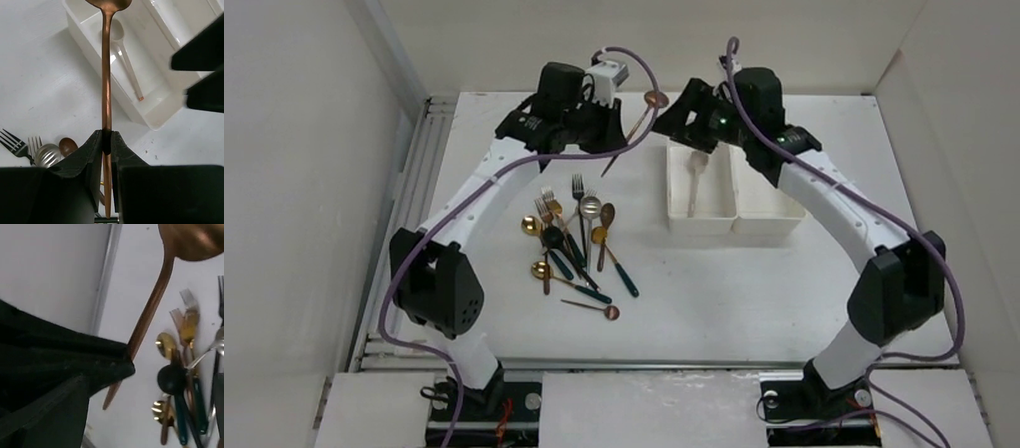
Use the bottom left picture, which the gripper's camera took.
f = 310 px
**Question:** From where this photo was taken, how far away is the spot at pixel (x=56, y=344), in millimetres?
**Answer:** 203 mm

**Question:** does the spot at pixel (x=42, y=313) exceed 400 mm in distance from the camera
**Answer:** Yes

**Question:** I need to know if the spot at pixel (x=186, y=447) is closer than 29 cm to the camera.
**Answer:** No

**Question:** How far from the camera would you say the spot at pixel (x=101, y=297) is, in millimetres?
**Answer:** 770 mm

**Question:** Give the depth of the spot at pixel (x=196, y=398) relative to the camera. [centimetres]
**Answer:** 43.6 cm

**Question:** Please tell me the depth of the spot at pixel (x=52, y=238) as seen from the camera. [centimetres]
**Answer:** 74.9 cm

